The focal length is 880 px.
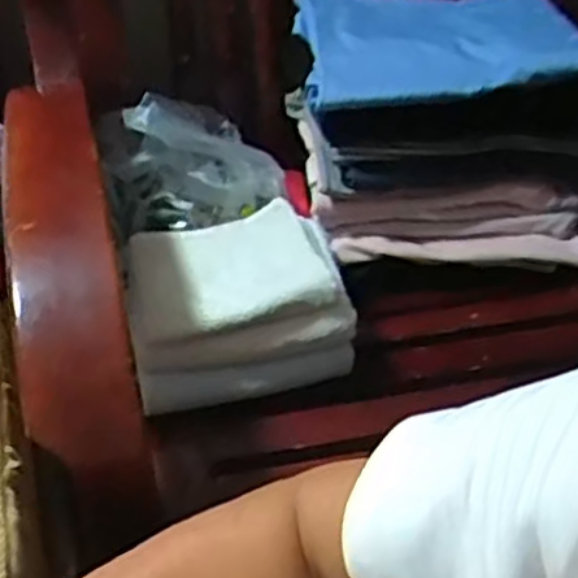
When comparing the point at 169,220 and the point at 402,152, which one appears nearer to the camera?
the point at 402,152

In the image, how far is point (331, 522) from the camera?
0.432m

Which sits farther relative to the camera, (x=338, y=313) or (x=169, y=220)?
(x=169, y=220)

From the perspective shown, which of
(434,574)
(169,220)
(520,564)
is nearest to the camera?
(520,564)

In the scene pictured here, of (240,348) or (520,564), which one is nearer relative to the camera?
(520,564)

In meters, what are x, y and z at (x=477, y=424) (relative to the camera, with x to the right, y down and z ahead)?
(0.079, 0.057, 0.373)

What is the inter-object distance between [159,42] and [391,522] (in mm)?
735

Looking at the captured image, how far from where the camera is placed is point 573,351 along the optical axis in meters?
0.904

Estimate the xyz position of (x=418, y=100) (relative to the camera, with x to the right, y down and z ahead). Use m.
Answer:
(0.120, -0.174, 0.826)

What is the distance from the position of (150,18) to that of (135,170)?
6.91 inches

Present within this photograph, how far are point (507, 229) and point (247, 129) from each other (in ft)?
1.052

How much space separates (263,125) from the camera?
101.6 centimetres

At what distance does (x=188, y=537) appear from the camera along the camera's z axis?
16.85 inches

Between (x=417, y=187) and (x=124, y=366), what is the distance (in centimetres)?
45.4

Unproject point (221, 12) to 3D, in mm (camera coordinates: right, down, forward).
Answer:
(-74, -301, 958)

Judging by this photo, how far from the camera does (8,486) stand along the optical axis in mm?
592

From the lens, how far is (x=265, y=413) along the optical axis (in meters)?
0.761

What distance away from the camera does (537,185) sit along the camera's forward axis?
2.989ft

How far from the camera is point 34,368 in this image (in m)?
0.516

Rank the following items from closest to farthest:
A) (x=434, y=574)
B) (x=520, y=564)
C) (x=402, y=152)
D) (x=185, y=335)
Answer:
(x=520, y=564)
(x=434, y=574)
(x=185, y=335)
(x=402, y=152)

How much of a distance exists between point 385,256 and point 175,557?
0.525m

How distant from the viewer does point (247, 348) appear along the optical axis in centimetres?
73.8

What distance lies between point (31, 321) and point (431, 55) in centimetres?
50.8
